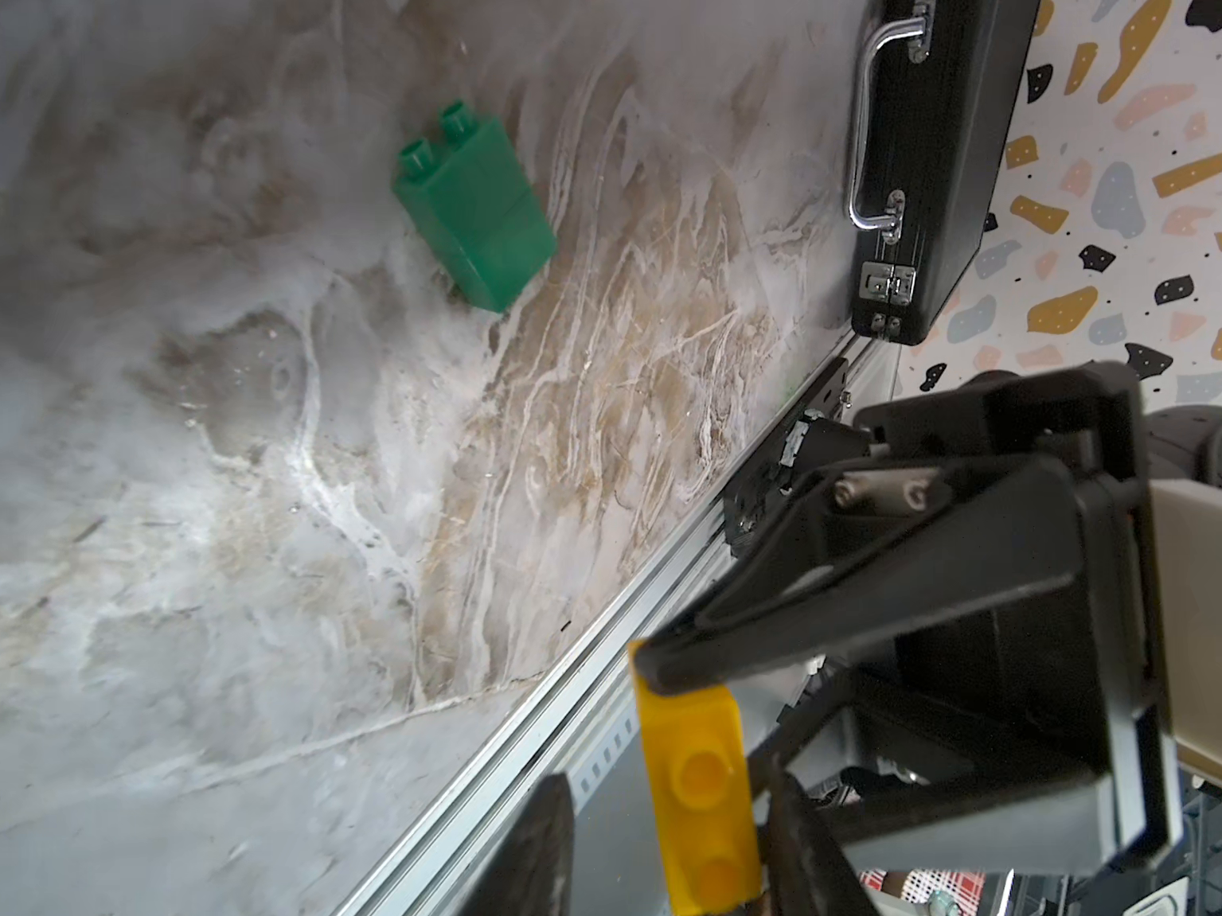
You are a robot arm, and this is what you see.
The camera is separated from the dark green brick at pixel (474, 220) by 15.4 cm.
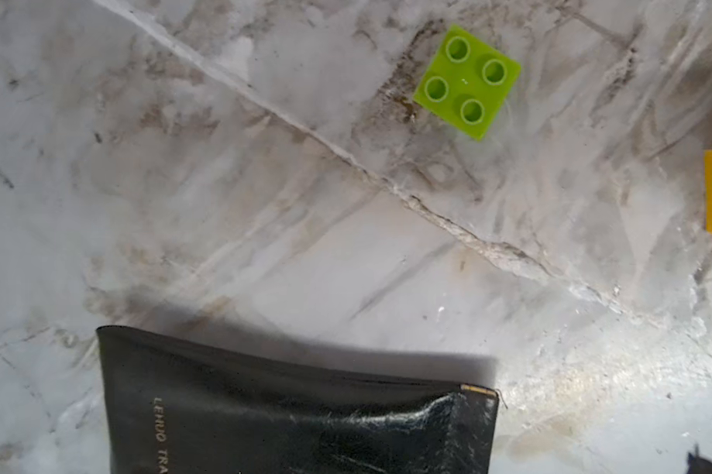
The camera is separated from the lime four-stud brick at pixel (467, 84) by 20.1 cm.
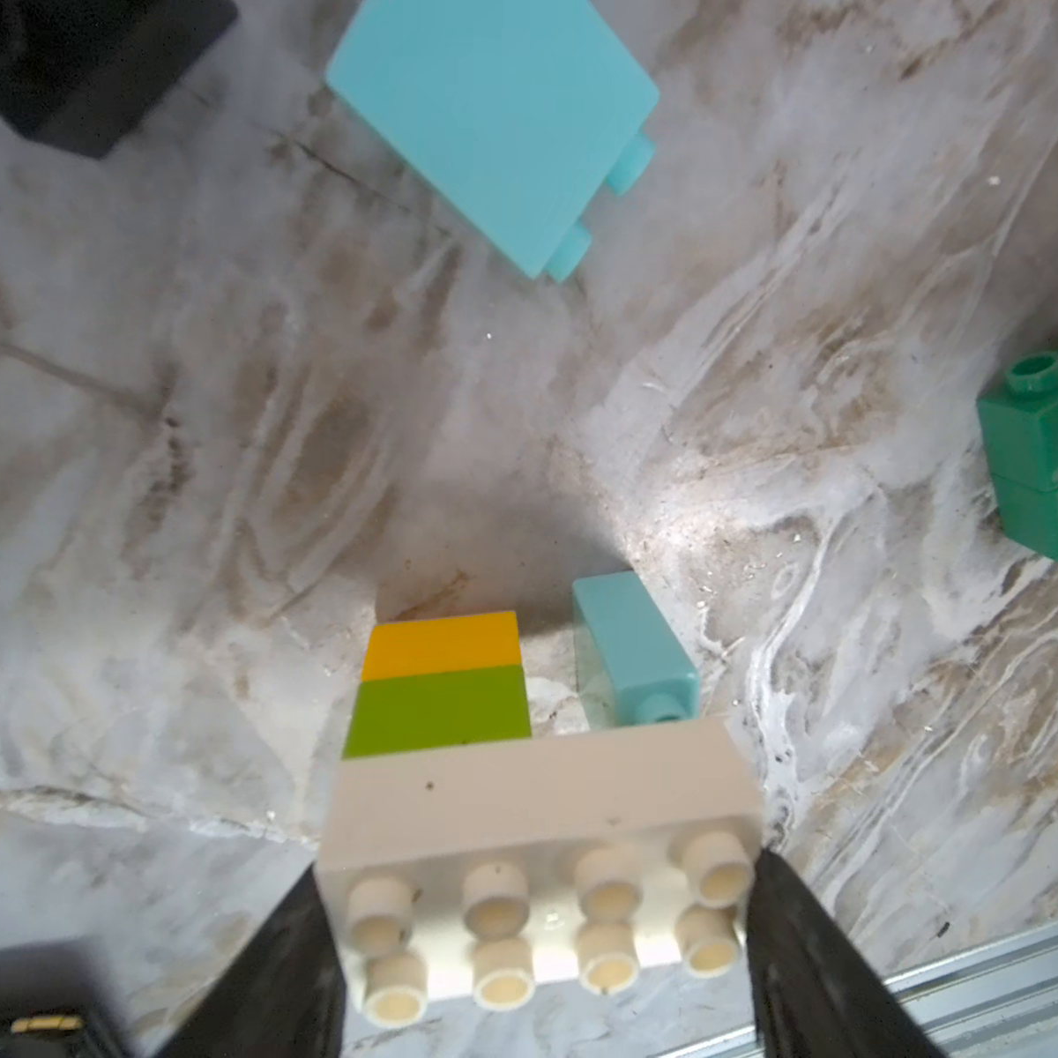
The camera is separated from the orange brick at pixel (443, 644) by 12.0 cm.
